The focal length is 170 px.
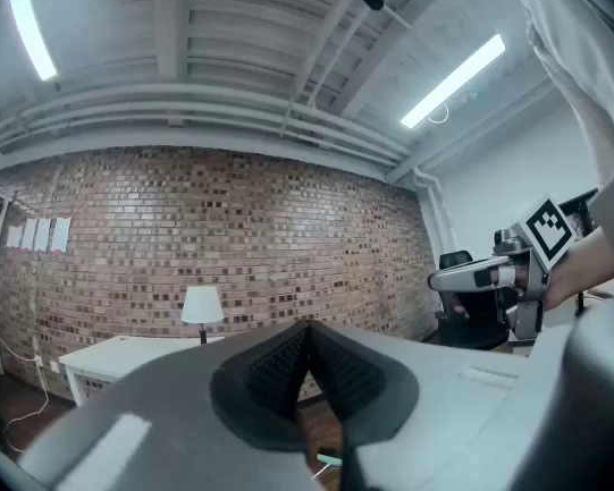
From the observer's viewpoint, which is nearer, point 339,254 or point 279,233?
point 279,233

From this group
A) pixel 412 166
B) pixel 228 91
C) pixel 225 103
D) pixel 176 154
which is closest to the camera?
pixel 228 91

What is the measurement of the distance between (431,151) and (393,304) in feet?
6.503

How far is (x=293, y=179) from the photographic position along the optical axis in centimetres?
165.5

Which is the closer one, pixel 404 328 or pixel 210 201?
pixel 210 201

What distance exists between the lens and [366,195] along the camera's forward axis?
2.052m

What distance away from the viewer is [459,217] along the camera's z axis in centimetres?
199.4

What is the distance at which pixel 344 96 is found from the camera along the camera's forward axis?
139.6 centimetres

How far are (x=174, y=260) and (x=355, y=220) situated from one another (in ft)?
5.786

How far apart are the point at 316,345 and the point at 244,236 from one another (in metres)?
1.335

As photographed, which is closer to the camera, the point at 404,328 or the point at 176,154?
the point at 176,154

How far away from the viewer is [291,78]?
131.0 centimetres

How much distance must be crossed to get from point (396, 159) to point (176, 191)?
8.511 ft

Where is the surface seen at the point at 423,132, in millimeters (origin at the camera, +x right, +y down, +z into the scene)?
(1787, -1704, 1990)

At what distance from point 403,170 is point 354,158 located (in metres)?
0.721

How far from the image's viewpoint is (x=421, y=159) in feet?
6.085

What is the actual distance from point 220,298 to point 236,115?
1.526 m

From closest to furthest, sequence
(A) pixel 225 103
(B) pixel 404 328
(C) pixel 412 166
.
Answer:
(A) pixel 225 103 → (B) pixel 404 328 → (C) pixel 412 166

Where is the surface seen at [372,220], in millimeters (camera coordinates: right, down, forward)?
(801, -300, 1988)

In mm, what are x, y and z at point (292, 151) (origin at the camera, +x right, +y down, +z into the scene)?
(-163, -1045, 1733)

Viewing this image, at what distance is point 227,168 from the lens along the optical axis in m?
1.389

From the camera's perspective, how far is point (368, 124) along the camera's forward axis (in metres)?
1.900

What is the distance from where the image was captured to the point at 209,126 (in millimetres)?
1401
